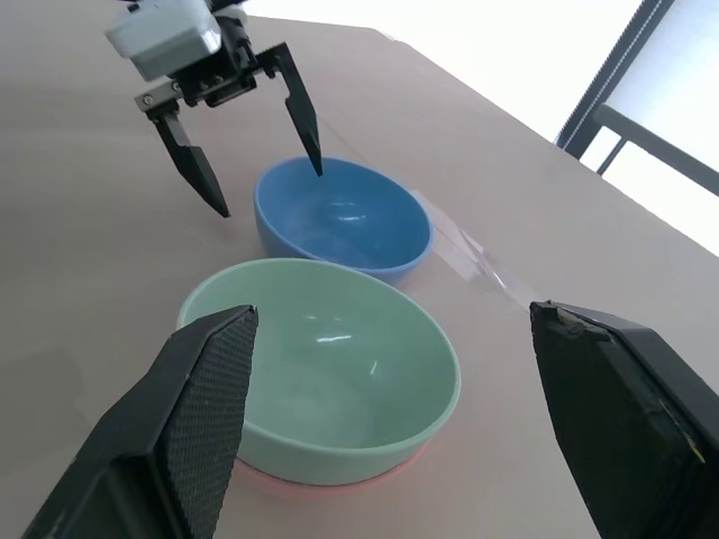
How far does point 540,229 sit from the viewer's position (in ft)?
1.662

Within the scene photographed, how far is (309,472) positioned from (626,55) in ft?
3.640

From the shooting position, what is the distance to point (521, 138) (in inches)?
28.11

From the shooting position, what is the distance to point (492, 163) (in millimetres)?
603

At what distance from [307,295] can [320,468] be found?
0.113 metres

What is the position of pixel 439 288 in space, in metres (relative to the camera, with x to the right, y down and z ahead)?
(0.072, 0.017, 0.371)

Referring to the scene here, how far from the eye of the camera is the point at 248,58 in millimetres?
277

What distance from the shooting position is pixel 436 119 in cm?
65.4

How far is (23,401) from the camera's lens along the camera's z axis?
0.217 m

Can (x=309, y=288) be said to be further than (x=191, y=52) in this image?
Yes

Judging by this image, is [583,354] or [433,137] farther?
[433,137]

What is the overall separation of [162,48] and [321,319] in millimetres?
164

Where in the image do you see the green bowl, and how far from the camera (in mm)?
(327, 358), 274 mm

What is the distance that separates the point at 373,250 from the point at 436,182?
18.2 cm

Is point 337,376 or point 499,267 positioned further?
point 499,267

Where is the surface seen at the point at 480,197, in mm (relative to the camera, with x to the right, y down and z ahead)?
(147, -83, 516)

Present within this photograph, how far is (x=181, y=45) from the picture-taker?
0.190 meters

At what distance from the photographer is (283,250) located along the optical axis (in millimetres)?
283
